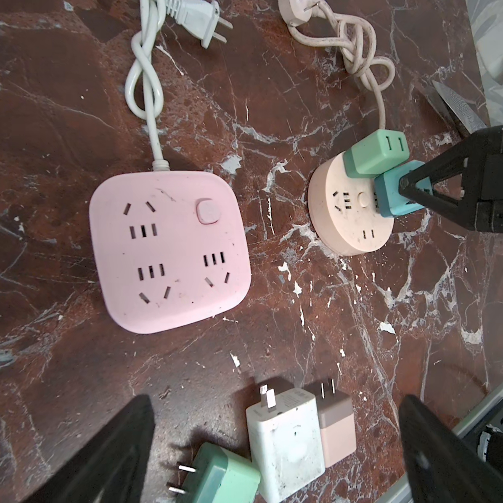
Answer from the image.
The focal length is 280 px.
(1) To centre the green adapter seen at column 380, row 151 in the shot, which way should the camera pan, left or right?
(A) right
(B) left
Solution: A
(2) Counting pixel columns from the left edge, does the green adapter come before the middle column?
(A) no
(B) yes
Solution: A
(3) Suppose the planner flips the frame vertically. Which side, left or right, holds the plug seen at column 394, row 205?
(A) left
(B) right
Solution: B
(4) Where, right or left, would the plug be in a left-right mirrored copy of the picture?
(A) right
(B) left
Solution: B
